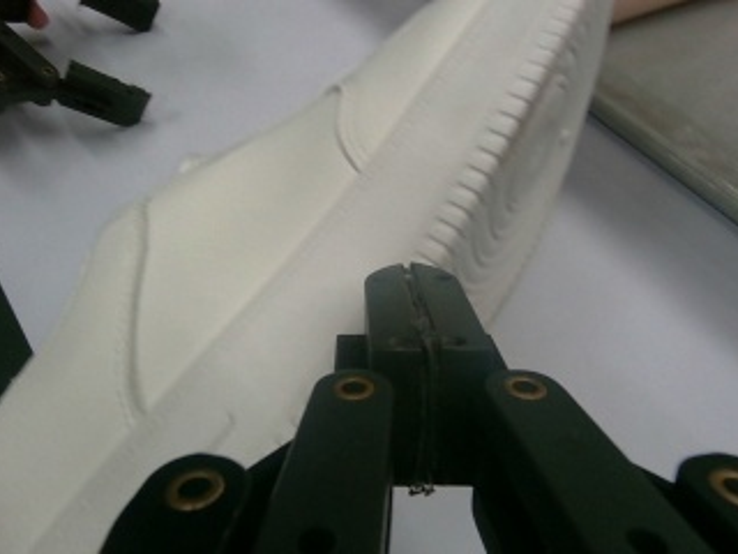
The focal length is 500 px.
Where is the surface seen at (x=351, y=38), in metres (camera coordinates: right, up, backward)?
(-0.010, 0.142, -0.296)

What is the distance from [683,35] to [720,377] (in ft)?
0.639

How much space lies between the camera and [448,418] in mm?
79

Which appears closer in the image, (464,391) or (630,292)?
(464,391)

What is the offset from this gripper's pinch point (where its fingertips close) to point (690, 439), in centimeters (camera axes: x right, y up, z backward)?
(11.1, -5.3, -7.2)

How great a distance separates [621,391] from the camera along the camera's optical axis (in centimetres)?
19.4

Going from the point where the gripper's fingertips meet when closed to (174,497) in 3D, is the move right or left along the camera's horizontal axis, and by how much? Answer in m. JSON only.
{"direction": "left", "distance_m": 0.029}

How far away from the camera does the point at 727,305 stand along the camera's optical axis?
0.677 feet

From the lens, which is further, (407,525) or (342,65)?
(342,65)

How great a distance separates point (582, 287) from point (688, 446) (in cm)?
7.0

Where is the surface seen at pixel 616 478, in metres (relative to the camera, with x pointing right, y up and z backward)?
(0.027, -0.022, -0.054)

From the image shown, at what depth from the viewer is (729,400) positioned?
0.189m

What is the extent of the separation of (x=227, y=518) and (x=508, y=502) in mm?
35

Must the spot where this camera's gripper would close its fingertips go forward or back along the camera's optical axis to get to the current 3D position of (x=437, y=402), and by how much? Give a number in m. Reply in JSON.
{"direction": "back", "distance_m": 0.033}

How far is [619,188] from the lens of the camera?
0.236m

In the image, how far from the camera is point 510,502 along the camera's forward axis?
2.52 inches

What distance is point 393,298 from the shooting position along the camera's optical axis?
0.100 metres

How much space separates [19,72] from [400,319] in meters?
0.239

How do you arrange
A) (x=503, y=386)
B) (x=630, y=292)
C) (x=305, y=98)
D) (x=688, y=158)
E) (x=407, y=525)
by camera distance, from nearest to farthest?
(x=503, y=386) < (x=407, y=525) < (x=630, y=292) < (x=688, y=158) < (x=305, y=98)

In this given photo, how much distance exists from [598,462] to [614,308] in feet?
0.560

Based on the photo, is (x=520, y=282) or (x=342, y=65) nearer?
(x=520, y=282)

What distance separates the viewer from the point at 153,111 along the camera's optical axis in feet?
0.915

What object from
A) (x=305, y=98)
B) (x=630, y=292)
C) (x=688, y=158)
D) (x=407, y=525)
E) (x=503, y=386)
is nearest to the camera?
(x=503, y=386)

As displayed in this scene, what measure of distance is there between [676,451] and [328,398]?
169mm

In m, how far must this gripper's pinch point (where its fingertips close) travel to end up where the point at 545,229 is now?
0.133

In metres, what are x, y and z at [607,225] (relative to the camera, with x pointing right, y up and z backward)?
(0.108, 0.024, -0.227)

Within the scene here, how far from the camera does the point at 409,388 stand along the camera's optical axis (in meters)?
0.079
